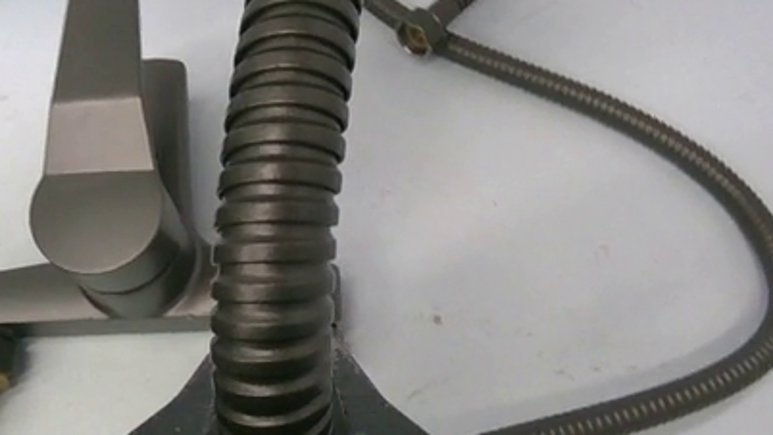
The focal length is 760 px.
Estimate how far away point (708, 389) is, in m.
0.30
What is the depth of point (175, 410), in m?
0.10
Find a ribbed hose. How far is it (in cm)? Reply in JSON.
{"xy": [272, 320], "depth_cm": 8.6}
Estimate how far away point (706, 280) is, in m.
0.34
